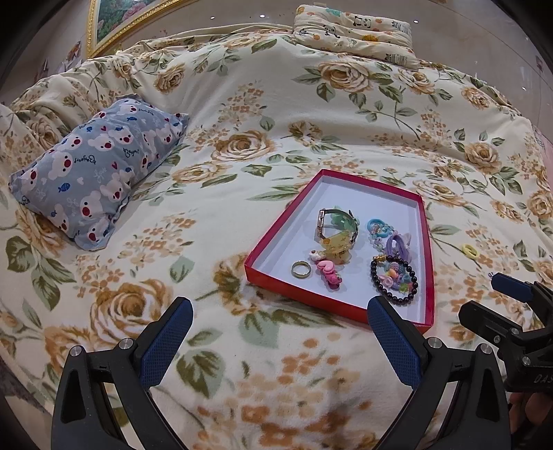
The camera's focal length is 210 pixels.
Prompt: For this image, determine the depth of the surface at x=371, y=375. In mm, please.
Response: Estimated at 143 millimetres.

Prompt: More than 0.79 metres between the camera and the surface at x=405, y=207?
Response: no

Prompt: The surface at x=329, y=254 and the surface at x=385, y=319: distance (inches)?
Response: That's roughly 7.0 inches.

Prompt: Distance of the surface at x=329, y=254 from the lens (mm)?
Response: About 264 millimetres.

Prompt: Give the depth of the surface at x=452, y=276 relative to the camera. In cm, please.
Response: About 22.2 centimetres from the camera.

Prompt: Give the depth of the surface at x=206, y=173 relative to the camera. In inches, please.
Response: The camera is 21.0 inches from the surface at x=206, y=173.

